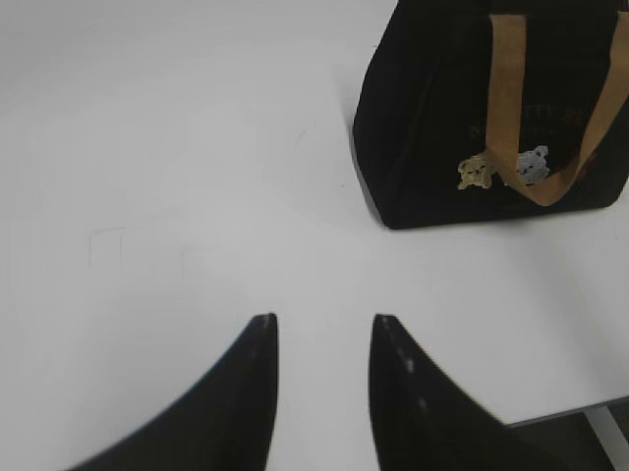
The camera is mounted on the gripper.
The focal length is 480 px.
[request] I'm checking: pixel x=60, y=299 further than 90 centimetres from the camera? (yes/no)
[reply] no
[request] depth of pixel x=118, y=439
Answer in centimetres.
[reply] roughly 32.5 centimetres
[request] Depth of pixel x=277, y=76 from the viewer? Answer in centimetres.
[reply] roughly 56.1 centimetres
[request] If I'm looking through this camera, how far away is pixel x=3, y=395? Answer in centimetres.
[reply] roughly 33.6 centimetres
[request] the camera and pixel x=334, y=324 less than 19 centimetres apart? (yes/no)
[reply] no
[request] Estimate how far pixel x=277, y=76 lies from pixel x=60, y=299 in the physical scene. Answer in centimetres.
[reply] roughly 33.1 centimetres
